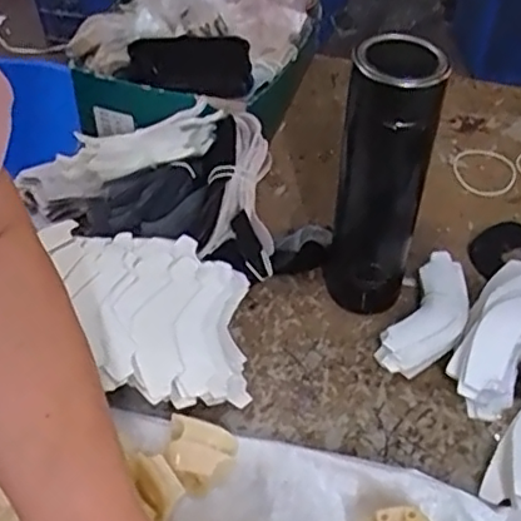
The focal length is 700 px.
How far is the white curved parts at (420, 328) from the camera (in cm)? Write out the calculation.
Edges: (458, 261), (392, 373)
Real span ≈ 10.7 cm
Span in the image = sqrt((458 - 392)^2 + (373 - 261)^2) = 130 px
Distance = focal length * real span / span in the image = 700 * 10.7 / 130 = 57.6 cm
